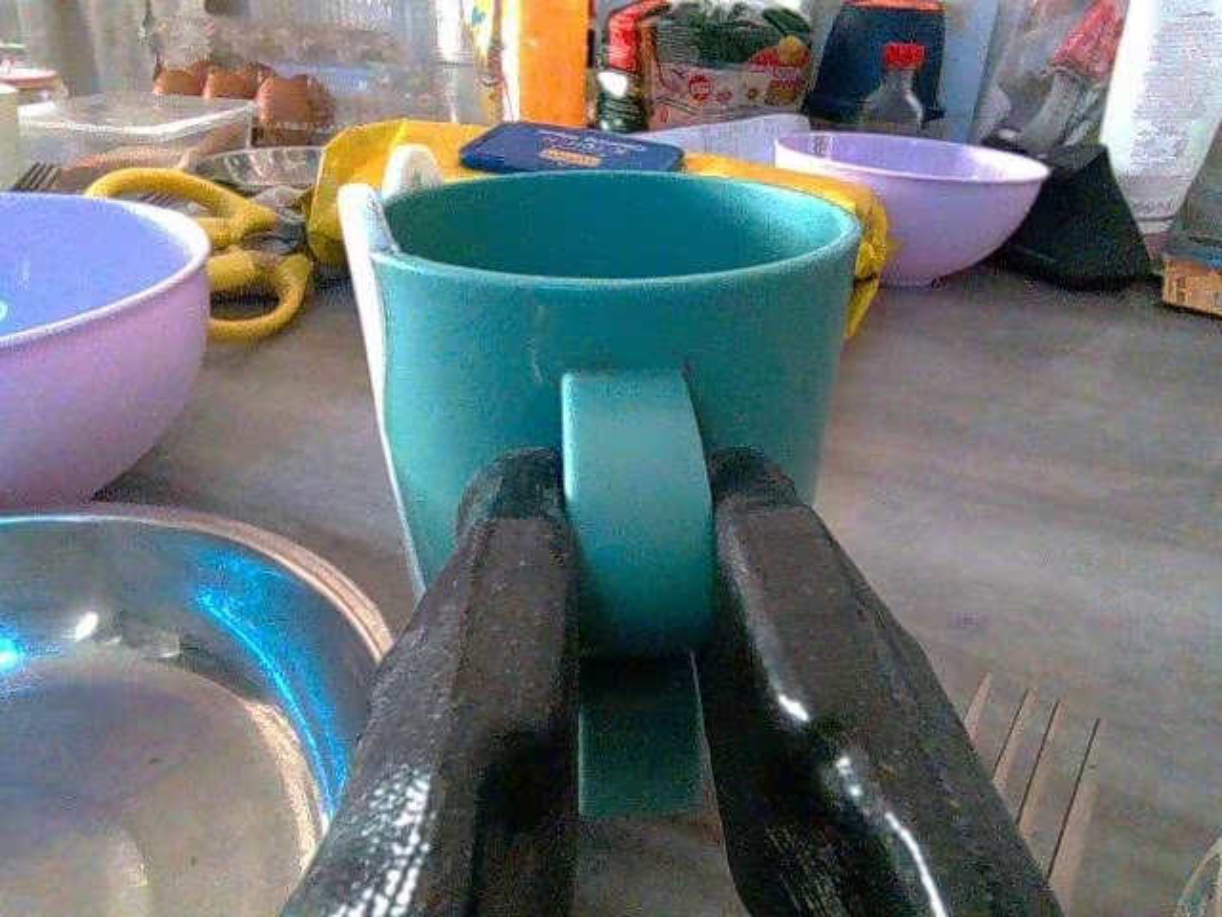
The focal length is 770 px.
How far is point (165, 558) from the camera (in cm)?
15.0
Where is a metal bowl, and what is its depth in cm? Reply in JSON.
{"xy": [188, 660], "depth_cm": 15.1}
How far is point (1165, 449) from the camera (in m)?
0.263
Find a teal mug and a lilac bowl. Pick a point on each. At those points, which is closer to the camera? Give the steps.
Teal mug: at (638, 323), depth ~ 9.1 cm
Lilac bowl: at (107, 319), depth ~ 16.3 cm
Depths: 9.1 < 16.3
Closer to the camera: teal mug
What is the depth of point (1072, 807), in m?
0.130
